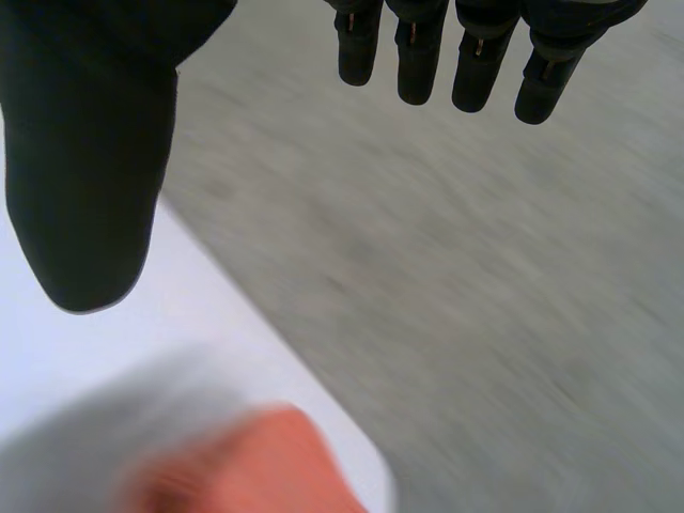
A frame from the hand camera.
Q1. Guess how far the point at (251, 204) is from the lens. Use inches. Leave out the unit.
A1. 22.6

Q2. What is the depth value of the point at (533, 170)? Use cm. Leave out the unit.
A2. 52.2

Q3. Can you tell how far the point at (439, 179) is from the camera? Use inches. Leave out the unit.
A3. 21.2

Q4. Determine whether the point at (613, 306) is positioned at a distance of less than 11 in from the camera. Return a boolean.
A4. false

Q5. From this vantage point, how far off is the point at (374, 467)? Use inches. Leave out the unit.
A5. 20.9

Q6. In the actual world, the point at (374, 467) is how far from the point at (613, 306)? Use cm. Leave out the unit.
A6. 36.4

